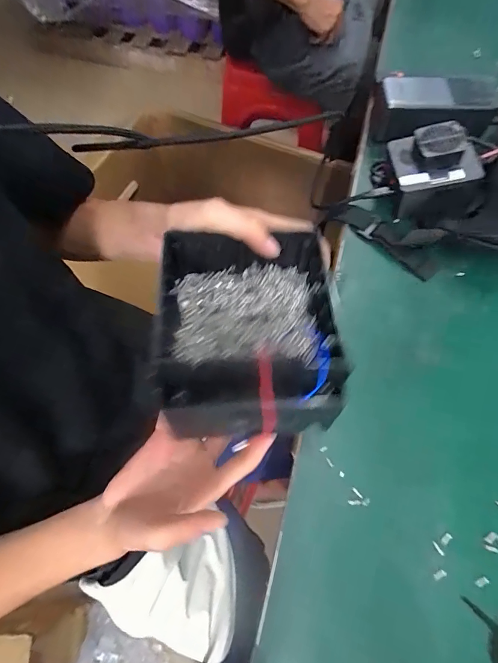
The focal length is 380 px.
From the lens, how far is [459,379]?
34.6 cm

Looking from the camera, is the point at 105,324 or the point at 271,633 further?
the point at 105,324

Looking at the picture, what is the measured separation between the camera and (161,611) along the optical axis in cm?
43.7

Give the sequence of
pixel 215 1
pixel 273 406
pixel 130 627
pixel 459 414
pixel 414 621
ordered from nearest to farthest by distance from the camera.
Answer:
pixel 273 406 < pixel 414 621 < pixel 459 414 < pixel 130 627 < pixel 215 1

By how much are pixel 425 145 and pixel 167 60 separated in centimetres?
148.0

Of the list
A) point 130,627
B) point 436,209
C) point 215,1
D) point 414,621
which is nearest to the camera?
point 414,621

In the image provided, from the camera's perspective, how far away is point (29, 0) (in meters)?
1.387

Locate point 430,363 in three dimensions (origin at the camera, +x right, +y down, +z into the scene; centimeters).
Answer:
(16.9, 2.9, 35.3)

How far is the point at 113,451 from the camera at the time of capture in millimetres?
407

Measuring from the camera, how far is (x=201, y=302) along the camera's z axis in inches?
11.76

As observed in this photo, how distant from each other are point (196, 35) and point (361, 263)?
4.838ft

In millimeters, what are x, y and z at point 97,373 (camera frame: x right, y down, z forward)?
(-160, 44, 400)

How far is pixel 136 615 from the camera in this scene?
1.467ft

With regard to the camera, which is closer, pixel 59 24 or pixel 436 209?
pixel 436 209

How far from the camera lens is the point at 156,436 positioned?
1.082 ft

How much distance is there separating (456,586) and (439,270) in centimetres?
27.6

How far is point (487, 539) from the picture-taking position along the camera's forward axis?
29.2 cm

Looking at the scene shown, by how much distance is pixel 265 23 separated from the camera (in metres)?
0.822

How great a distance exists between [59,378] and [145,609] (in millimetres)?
298

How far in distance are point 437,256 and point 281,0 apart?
2.126 feet

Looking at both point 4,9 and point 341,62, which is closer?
point 341,62

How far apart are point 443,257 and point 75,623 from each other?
99.1 cm

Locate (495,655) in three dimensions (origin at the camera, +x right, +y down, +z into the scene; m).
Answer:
(0.106, 0.139, 0.162)
